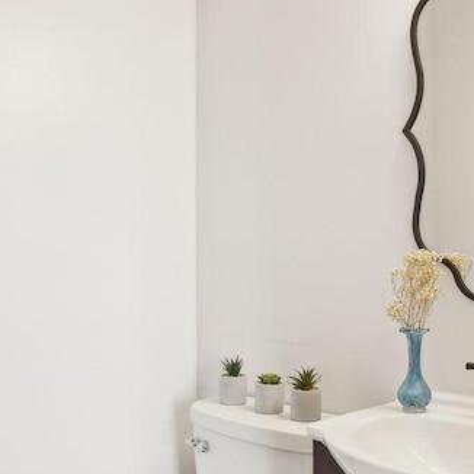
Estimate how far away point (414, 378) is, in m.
1.36
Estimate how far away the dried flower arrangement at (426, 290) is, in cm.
139.6
